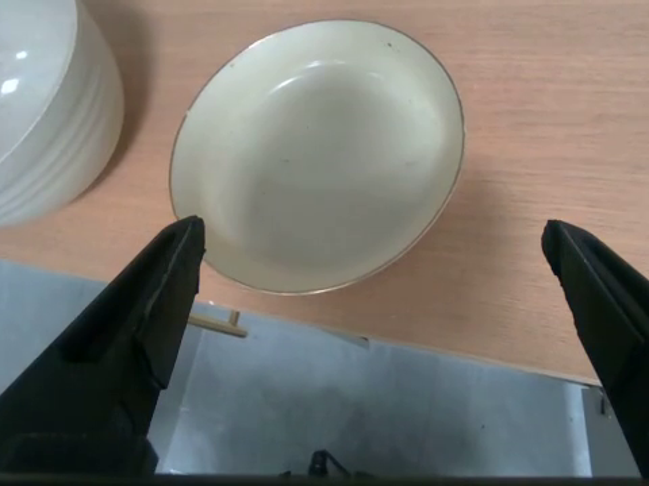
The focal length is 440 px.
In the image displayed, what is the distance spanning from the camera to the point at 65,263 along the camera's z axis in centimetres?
25.3

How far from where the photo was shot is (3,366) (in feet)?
1.929

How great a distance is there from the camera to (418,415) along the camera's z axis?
0.856 meters

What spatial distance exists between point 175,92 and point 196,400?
890 millimetres

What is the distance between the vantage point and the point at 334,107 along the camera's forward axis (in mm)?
250

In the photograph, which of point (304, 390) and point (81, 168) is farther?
point (304, 390)

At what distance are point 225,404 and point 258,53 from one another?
90.3 cm

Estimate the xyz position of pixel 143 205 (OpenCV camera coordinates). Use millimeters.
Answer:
(-101, -21, 255)

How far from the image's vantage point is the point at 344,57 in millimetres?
258

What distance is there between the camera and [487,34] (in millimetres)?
245

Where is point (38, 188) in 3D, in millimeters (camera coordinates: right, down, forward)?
(-138, -27, 220)

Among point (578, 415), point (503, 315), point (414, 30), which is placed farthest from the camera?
point (578, 415)

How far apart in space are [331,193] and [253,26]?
14.6 cm

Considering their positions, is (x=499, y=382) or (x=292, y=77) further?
(x=499, y=382)

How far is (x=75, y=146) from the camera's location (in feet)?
0.727

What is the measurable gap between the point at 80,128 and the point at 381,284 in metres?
0.164

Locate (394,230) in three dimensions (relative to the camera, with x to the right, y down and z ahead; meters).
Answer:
(0.033, -0.006, 0.210)

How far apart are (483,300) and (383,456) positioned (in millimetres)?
786

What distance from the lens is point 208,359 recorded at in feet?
3.391

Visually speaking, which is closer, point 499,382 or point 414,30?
point 414,30

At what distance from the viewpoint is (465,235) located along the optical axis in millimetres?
201

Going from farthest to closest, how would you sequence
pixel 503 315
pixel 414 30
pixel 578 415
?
pixel 578 415, pixel 414 30, pixel 503 315

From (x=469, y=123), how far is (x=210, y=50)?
178 millimetres
